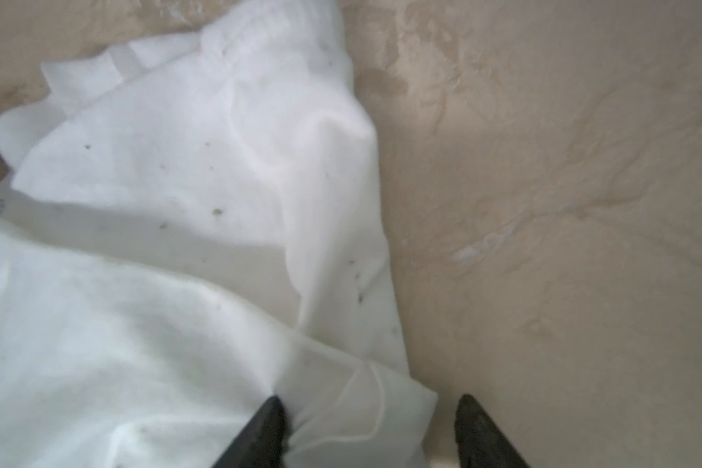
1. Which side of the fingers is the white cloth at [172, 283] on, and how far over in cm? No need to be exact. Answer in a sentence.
The side-to-side move that centers the gripper on the white cloth is 6 cm left.
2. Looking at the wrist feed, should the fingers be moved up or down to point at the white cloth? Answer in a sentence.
Going by the hand-eye camera, the hand must shift toward the white cloth up.
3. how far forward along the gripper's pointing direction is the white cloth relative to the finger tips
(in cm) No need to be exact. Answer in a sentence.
In the pointing direction, the distance still to close between the jaws and the white cloth is 2 cm.
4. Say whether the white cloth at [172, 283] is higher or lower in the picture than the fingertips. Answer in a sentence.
The white cloth at [172, 283] is higher in the picture.
